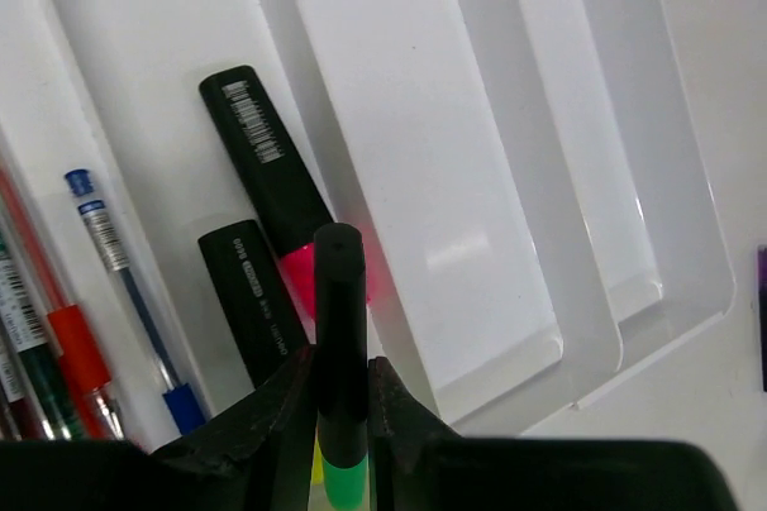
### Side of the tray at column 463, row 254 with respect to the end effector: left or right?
Right

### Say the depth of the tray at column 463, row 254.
Approx. 244 mm

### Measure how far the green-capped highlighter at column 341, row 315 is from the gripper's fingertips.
Approx. 35 mm

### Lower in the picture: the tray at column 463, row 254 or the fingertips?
The fingertips

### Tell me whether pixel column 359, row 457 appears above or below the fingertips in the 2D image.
Below

